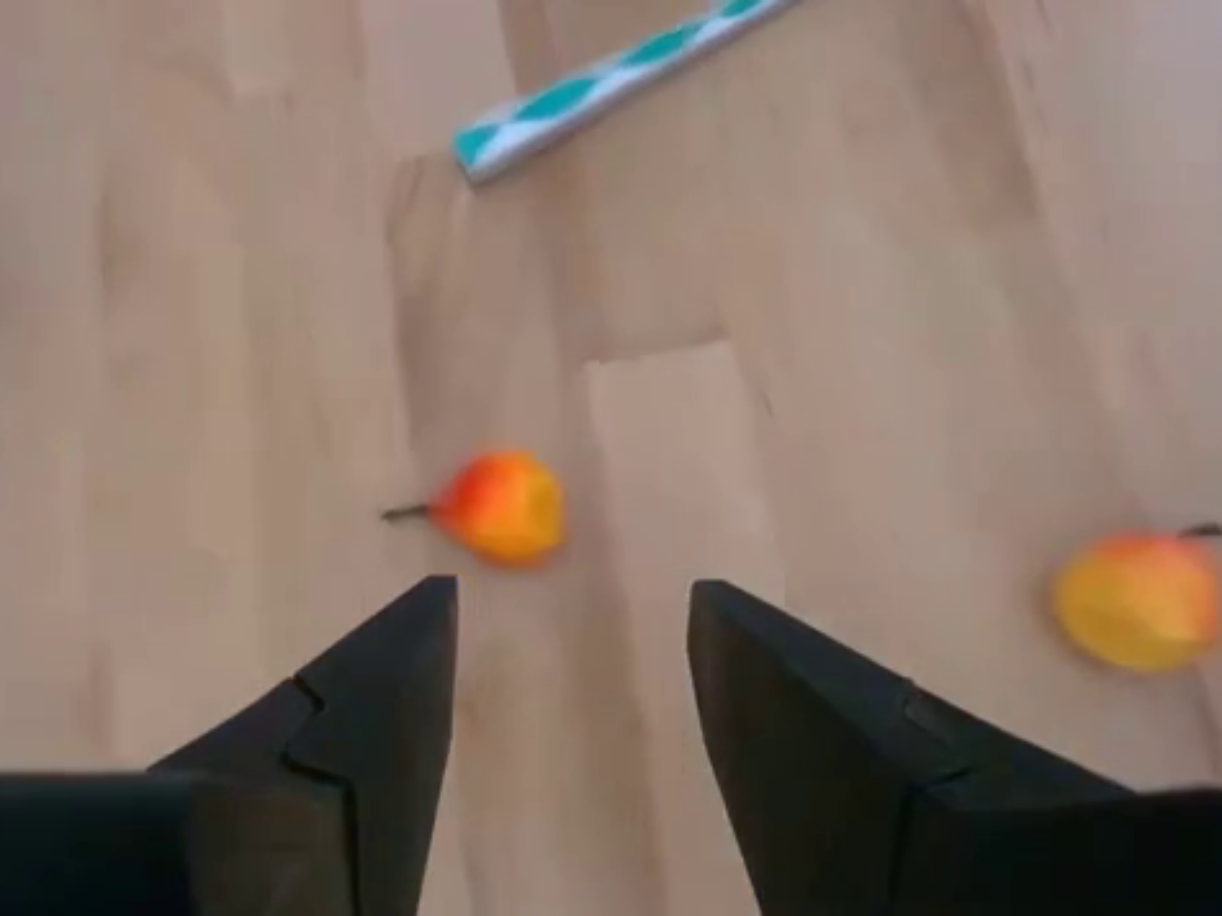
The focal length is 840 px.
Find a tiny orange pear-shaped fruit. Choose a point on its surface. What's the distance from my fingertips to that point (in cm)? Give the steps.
Where the fingertips would meet: pixel (592, 608), depth ≈ 10.9 cm
Tiny orange pear-shaped fruit: pixel (1143, 585), depth ≈ 18.5 cm
Ahead = object depth - fingertip depth = 18.5 - 10.9 = 7.6 cm
Right of the fingertips ≈ 13.1 cm
Down from the fingertips ≈ 0.8 cm
Total distance = sqrt(ahead^2 + right^2 + down^2) = sqrt(7.6^2 + 13.1^2 + 0.8^2) = 15.2 cm
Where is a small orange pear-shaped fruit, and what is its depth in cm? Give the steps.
Pixel: (497, 508)
Opposite edges: (466, 547), (504, 451)
Size in the image = sqrt((504 - 466)^2 + (547 - 451)^2) = 103 px
Physical size ≈ 2.5 cm
Depth = focal length * physical size / size in the image = 840 * 2.5 / 103 = 20.4 cm
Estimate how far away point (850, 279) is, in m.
0.235
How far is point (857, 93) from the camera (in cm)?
24.8
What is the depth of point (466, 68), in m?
0.265
